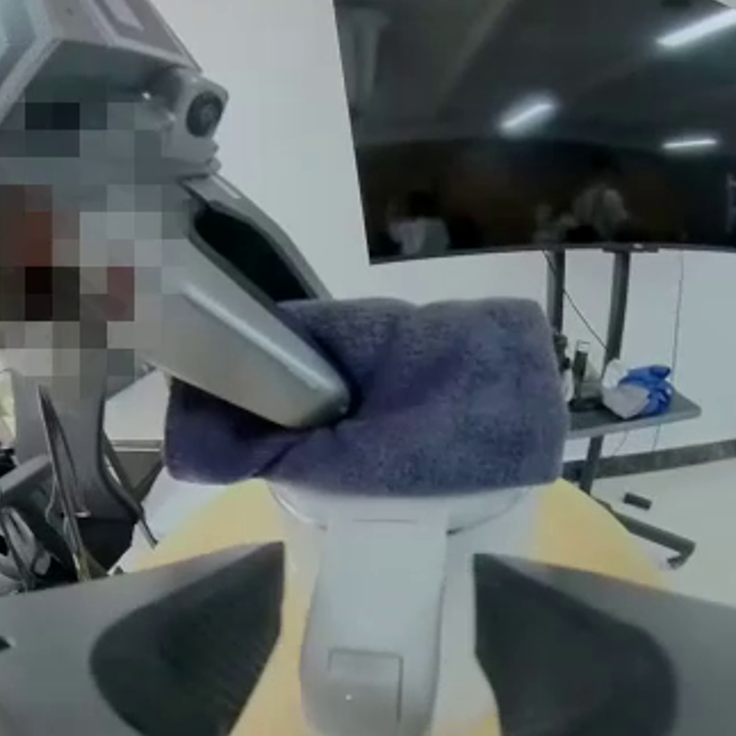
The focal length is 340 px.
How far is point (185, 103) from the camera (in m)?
0.09
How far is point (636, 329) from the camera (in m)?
1.07
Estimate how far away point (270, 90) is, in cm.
86.8
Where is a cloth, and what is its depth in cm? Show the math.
Location: (456, 383)
Edge pixels: (365, 301), (365, 493)
Span in the image = 493 − 301 = 192 px
Real span ≈ 6.5 cm
Distance = focal length × real span ÷ span in the image = 340 × 6.5 ÷ 192 = 11.5 cm
